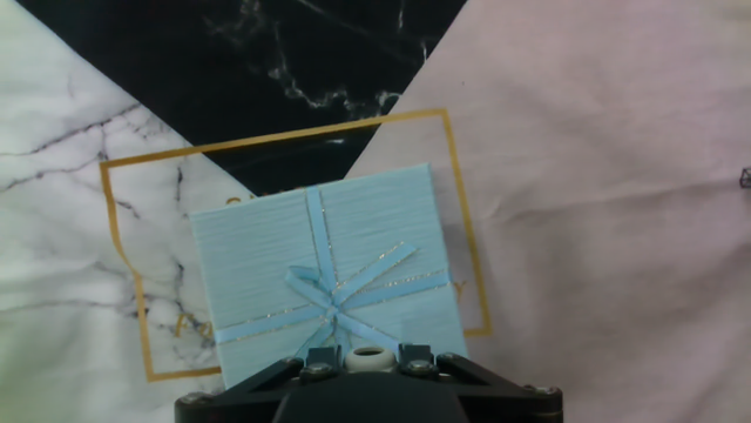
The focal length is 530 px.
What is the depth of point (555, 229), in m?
0.408
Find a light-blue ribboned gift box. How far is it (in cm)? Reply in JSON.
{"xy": [324, 260], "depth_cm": 34.0}
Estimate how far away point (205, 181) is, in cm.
39.3
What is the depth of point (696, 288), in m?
0.416
